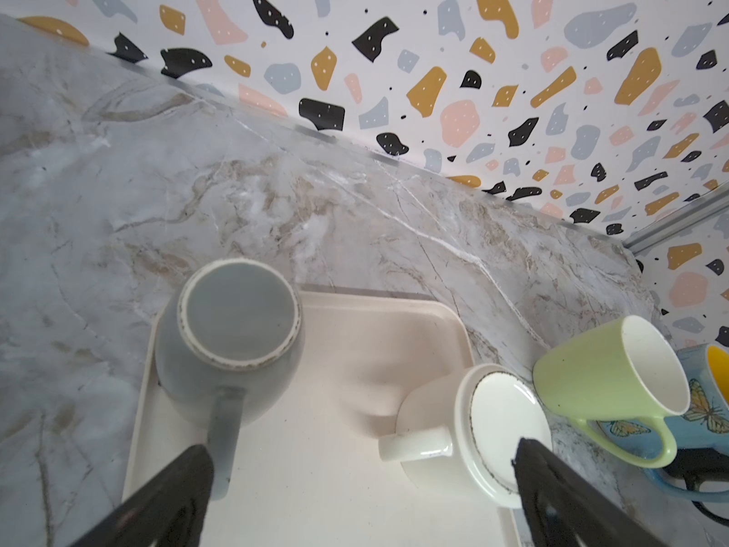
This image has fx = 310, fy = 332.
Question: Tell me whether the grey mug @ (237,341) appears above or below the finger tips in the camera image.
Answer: above

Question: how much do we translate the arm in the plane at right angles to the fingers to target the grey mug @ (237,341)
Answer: left: 2.2 in and up: 0.3 in

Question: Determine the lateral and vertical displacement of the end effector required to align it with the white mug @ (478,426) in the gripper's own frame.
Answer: right: 2.7 in and down: 2.7 in

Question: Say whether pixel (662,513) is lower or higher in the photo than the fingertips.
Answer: lower

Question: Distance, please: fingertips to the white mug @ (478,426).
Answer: about 4.7 in

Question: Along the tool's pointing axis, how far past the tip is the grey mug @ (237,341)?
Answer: about 1.8 in

